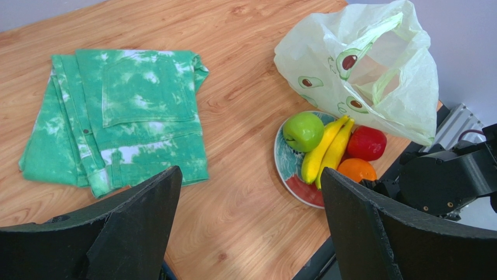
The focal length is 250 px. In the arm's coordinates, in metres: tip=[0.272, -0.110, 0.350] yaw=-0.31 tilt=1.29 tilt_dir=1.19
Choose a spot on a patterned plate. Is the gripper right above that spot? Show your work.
Patterned plate: at (286, 169)
Going straight down, the gripper lands at: (206, 225)
Offset right in the picture ≈ 0.154 m
Offset up in the picture ≈ 0.110 m
Picture right, in the arm's axes = (cos(yaw), sin(yaw)) = (cos(-0.31), sin(-0.31)) = (0.952, -0.305)
Picture up, in the arm's axes = (-sin(yaw), cos(yaw)) = (0.305, 0.952)
Move = offset right * picture right + offset up * picture up = 0.154 * (0.952, -0.305) + 0.110 * (0.305, 0.952) = (0.180, 0.058) m
Goal = tip + move = (0.272, -0.110) + (0.180, 0.058) = (0.452, -0.052) m
Length of the move = sqrt(0.180^2 + 0.058^2) = 0.189 m
Lined up (within 0.02 m)? 0.189 >= 0.02, so no
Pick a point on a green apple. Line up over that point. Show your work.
Green apple: at (302, 131)
Going straight down, the gripper lands at: (206, 225)
Offset right in the picture ≈ 0.164 m
Offset up in the picture ≈ 0.169 m
Picture right, in the arm's axes = (cos(yaw), sin(yaw)) = (cos(-0.31), sin(-0.31)) = (0.952, -0.305)
Picture up, in the arm's axes = (-sin(yaw), cos(yaw)) = (0.305, 0.952)
Move = offset right * picture right + offset up * picture up = 0.164 * (0.952, -0.305) + 0.169 * (0.305, 0.952) = (0.208, 0.111) m
Goal = tip + move = (0.272, -0.110) + (0.208, 0.111) = (0.480, 0.001) m
Length of the move = sqrt(0.208^2 + 0.111^2) = 0.236 m
Already lined up (within 0.02 m)? 0.236 >= 0.02, so no
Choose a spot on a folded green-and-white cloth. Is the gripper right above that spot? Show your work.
Folded green-and-white cloth: at (122, 111)
Going straight down, the gripper lands at: (206, 225)
Offset right in the picture ≈ -0.168 m
Offset up in the picture ≈ 0.186 m
Picture right, in the arm's axes = (cos(yaw), sin(yaw)) = (cos(-0.31), sin(-0.31)) = (0.952, -0.305)
Picture up, in the arm's axes = (-sin(yaw), cos(yaw)) = (0.305, 0.952)
Move = offset right * picture right + offset up * picture up = -0.168 * (0.952, -0.305) + 0.186 * (0.305, 0.952) = (-0.103, 0.228) m
Goal = tip + move = (0.272, -0.110) + (-0.103, 0.228) = (0.169, 0.118) m
Length of the move = sqrt((-0.103)^2 + 0.228^2) = 0.250 m
Lined up (within 0.02 m)? 0.250 >= 0.02, so no
